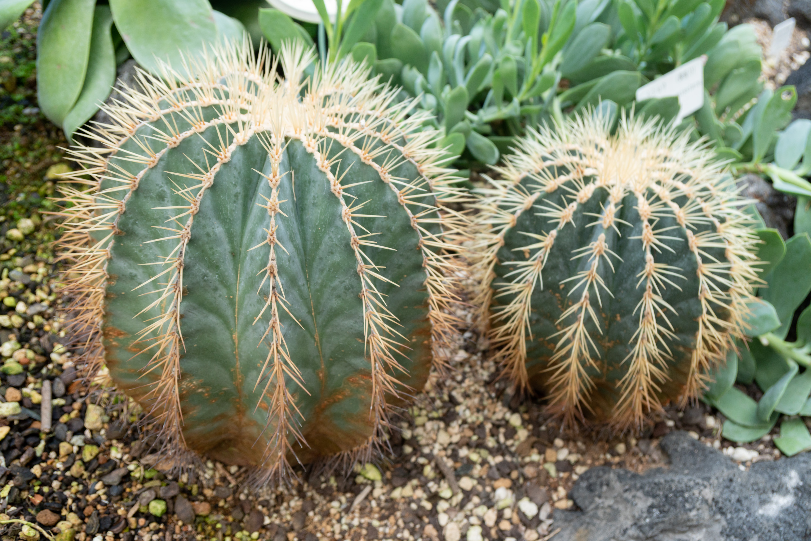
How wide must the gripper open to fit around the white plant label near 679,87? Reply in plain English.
About 4.1 cm, judging by the image.
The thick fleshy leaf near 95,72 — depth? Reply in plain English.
It's about 66.3 cm away.
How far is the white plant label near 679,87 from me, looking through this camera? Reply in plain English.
Roughly 76.0 cm from the viewpoint.
